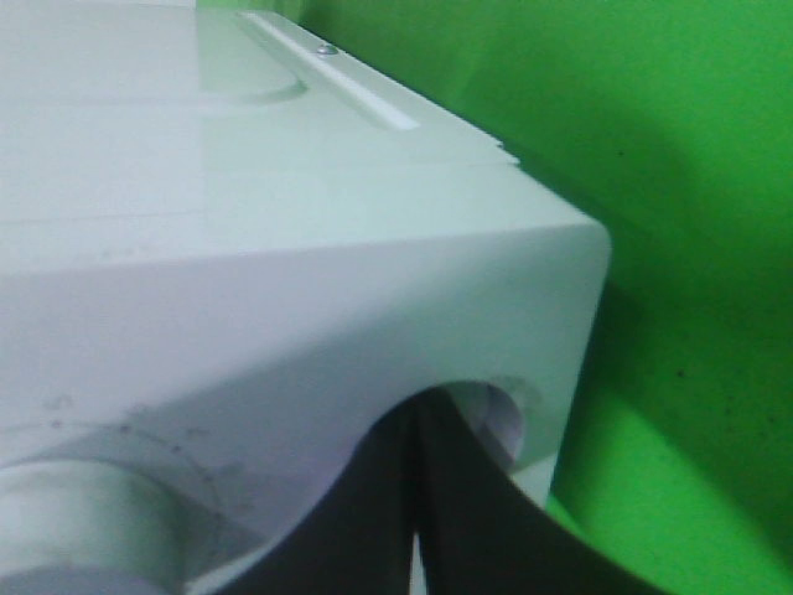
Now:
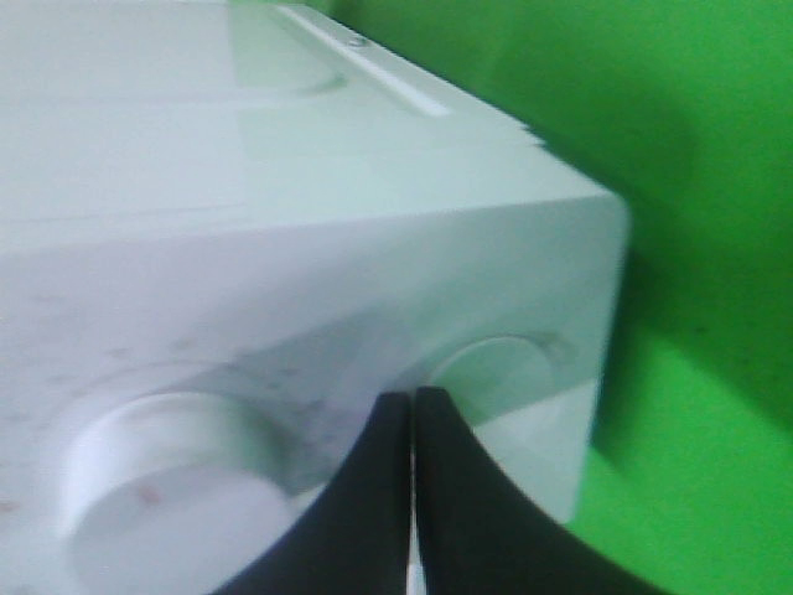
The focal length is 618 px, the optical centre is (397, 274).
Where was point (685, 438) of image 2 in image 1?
[662, 495]
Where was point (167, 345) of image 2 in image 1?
[32, 403]
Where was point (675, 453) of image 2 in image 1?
[650, 511]
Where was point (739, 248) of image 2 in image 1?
[726, 284]
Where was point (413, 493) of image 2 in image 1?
on the gripper
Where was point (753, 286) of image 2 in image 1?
[743, 329]
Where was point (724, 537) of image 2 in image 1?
out of view
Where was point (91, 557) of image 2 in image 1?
out of view
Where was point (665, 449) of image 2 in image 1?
[639, 506]
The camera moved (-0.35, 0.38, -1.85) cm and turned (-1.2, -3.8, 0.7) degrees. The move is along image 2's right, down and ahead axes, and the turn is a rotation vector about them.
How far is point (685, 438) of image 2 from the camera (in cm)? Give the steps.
In image 1: (662, 495)
Lens distortion: small
Without the rotation = (662, 495) rotated by (1.2, 3.8, -0.7) degrees = (713, 484)
Parallax in y = 484 - 438 = 46 px
Pixels from centre = 484 - 274 = 210 px
Depth = (focal length * move down - pixels from centre * move ahead) / parallax = (618 * 0.38 - 210 * (-1.85)) / 46 = (234.84 - (-388.5)) / 46 = 623.34 / 46 = 13.6 cm
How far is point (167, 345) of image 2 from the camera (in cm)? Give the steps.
In image 1: (32, 403)
Lens distortion: small
Without the rotation = (32, 403) rotated by (1.2, 3.8, -0.7) degrees = (88, 389)
Parallax in x = 88 - 167 = -79 px
Pixels from centre = 88 - 397 = -309 px
Depth = (focal length * move right - pixels from centre * move ahead) / parallax = (618 * (-0.35) - (-309) * (-1.85)) / (-79) = (-216.3 - 571.65) / (-79) = -787.95 / (-79) = 10.0 cm
